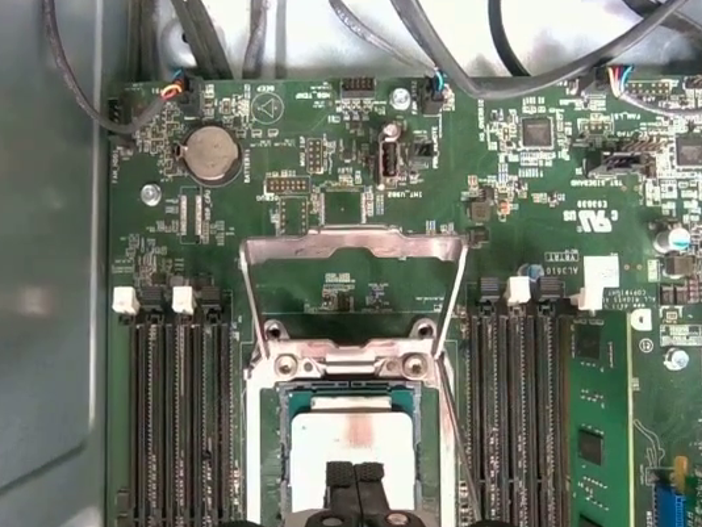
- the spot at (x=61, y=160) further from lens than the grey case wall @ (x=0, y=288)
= Yes.
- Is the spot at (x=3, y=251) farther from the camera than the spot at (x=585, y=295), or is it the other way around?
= spot at (x=585, y=295)
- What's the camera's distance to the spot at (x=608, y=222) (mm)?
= 200
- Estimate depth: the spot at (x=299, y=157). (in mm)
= 198
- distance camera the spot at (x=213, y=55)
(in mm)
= 211
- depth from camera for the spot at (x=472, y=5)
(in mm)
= 216
